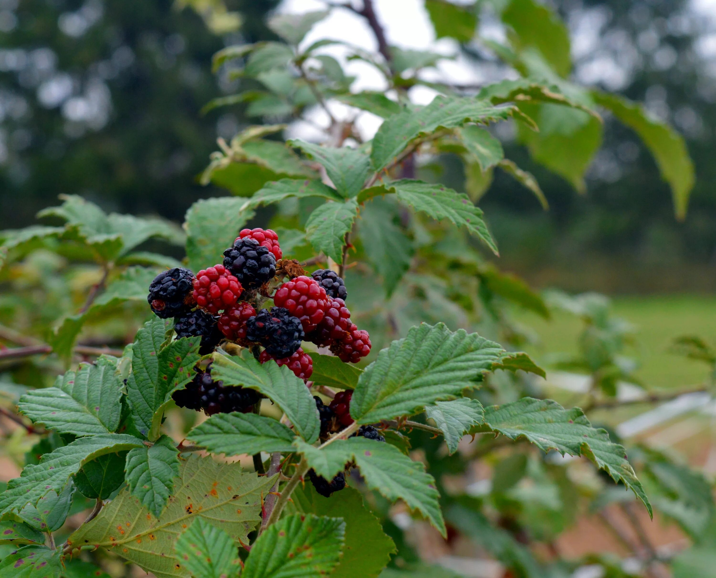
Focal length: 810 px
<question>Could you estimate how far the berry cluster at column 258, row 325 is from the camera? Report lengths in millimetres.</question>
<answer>279 mm</answer>
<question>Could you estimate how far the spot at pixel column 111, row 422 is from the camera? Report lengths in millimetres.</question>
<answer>286 mm</answer>
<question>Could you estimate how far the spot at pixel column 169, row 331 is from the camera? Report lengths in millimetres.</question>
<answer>302 mm</answer>
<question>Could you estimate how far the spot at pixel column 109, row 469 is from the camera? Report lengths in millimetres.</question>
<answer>294 mm</answer>
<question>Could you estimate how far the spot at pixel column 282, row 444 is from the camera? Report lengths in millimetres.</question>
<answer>257 mm</answer>
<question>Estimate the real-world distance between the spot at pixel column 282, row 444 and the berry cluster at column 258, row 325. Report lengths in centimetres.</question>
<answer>4.4 cm</answer>
